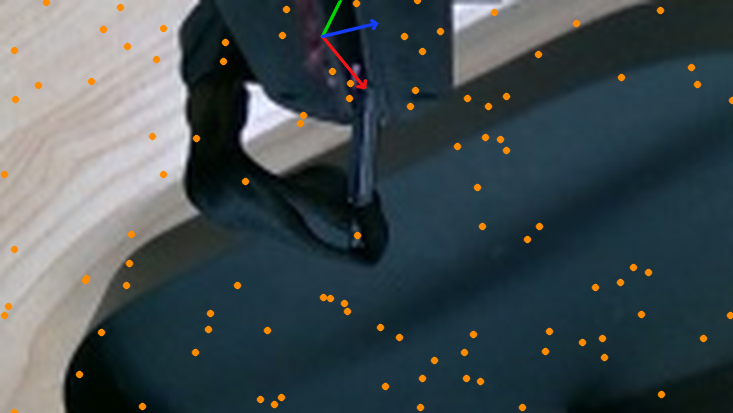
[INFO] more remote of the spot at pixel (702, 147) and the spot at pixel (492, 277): the spot at pixel (492, 277)
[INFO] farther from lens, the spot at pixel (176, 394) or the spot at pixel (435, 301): the spot at pixel (176, 394)
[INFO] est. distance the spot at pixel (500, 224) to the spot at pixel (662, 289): 0.06 m
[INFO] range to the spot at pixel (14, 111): 0.26 m
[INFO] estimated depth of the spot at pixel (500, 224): 0.27 m
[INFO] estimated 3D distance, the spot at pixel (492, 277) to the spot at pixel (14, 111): 0.15 m
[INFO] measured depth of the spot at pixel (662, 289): 0.27 m
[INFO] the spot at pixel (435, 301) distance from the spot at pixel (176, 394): 0.11 m
